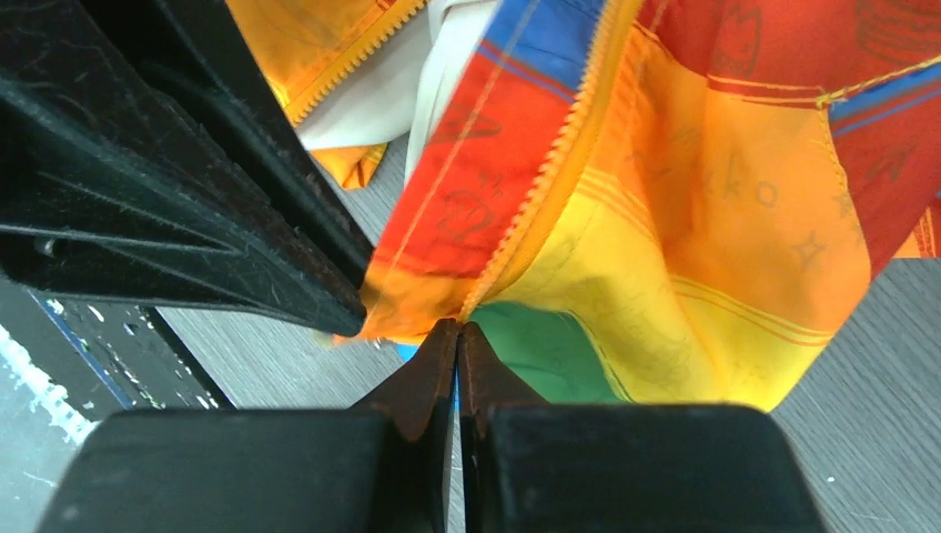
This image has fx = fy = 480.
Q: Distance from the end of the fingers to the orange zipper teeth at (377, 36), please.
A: approx. 4.3 in
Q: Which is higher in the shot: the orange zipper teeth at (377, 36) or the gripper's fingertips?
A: the orange zipper teeth at (377, 36)
